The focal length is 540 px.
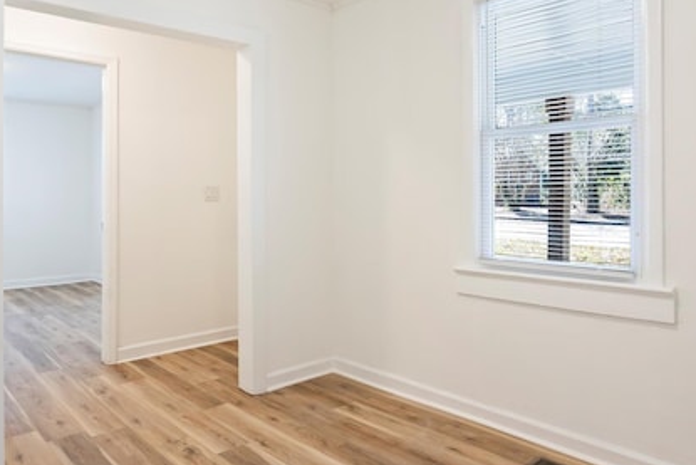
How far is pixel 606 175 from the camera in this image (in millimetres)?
2404

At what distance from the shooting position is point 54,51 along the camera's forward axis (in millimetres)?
3556

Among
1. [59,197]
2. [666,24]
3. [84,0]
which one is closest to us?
[666,24]

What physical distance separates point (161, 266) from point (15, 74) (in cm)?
336

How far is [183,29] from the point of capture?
9.62 feet

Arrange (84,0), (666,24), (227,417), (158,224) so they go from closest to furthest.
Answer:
1. (666,24)
2. (84,0)
3. (227,417)
4. (158,224)

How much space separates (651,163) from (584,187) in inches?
12.5

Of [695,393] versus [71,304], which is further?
[71,304]

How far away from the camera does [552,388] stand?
8.62 feet

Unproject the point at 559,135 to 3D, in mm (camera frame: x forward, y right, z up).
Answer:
(2558, 1011, 468)

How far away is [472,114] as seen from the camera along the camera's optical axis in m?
2.86

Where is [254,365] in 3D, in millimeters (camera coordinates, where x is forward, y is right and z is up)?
(3390, -573, -801)

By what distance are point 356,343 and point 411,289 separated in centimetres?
64

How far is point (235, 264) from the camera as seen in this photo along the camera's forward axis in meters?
4.63

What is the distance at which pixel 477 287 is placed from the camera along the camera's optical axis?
290cm

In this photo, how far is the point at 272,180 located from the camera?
3444 mm

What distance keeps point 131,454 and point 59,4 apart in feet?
7.01

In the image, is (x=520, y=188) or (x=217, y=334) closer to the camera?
(x=520, y=188)

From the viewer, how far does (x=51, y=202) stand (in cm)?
773

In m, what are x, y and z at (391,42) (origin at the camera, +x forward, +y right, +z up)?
(3.28, 0.27, 1.17)

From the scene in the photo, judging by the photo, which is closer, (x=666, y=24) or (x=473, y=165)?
(x=666, y=24)

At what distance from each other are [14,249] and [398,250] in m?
6.35

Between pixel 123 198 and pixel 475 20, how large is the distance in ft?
9.11
